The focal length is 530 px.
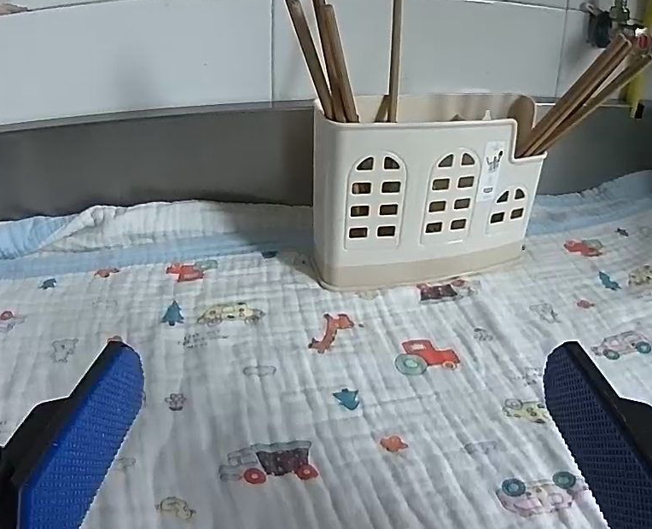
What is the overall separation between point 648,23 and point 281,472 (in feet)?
2.06

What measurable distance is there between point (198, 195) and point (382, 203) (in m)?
0.20

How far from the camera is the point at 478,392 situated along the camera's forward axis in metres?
0.33

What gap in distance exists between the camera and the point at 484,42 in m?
0.50

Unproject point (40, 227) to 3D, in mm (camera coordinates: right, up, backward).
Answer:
(-270, 28, -445)

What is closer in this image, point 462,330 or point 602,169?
point 462,330

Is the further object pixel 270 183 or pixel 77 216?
pixel 270 183

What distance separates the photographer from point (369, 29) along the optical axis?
468mm

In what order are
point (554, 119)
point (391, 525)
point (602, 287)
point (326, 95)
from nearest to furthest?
point (391, 525), point (326, 95), point (554, 119), point (602, 287)

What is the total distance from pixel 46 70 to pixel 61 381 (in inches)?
11.26

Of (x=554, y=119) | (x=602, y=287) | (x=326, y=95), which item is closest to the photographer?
(x=326, y=95)

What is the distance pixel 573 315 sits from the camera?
1.306 feet

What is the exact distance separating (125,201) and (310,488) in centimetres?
33.1

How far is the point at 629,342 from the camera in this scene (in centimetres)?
36.6

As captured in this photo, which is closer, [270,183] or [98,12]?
[98,12]

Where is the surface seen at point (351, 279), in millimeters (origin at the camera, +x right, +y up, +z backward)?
(20, -12, -425)

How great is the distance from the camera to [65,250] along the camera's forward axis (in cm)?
45.1

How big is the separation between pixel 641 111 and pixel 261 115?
0.48m

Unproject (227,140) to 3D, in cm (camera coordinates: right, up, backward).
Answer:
(-9.2, 11.3, -47.1)

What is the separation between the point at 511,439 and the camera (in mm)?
297

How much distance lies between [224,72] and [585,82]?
31.9cm

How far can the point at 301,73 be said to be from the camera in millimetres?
479

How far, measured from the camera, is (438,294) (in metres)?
0.42
